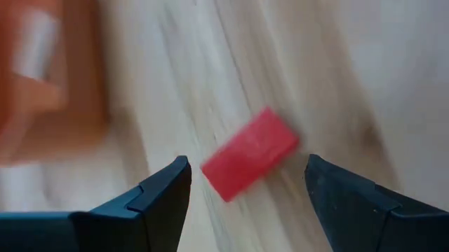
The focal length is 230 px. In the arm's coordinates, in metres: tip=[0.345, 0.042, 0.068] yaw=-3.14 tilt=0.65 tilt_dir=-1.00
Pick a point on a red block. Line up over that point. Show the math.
Red block: at (264, 142)
Going straight down, the gripper lands at: (263, 168)
Error right in the picture ≈ 0.001 m
Error up in the picture ≈ 0.016 m
Picture right, in the arm's axes = (cos(yaw), sin(yaw)) = (cos(-3.14), sin(-3.14)) = (-1.000, -0.002)
Picture up, in the arm's axes = (-sin(yaw), cos(yaw)) = (0.002, -1.000)
Move = error right * picture right + error up * picture up = 0.001 * (-1.000, -0.002) + 0.016 * (0.002, -1.000) = (-0.001, -0.016) m
New position = tip + move = (0.345, 0.042) + (-0.001, -0.016) = (0.344, 0.026) m
Distance to move = sqrt((-0.001)^2 + (-0.016)^2) = 0.016 m
Lined up before moving (within 0.02 m)? 0.016 < 0.02, so yes
